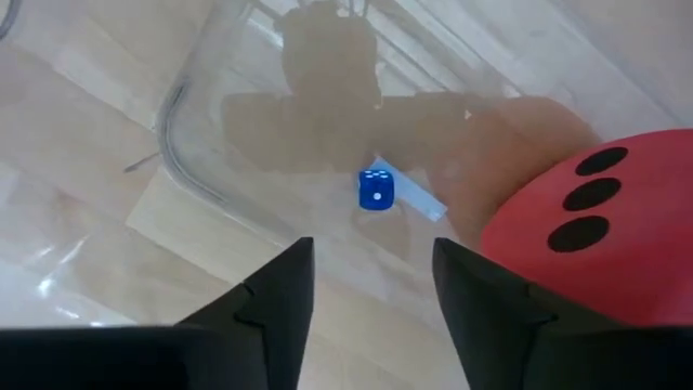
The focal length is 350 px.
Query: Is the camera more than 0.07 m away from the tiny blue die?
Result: yep
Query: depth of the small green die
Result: not in this picture
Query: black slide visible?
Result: nope
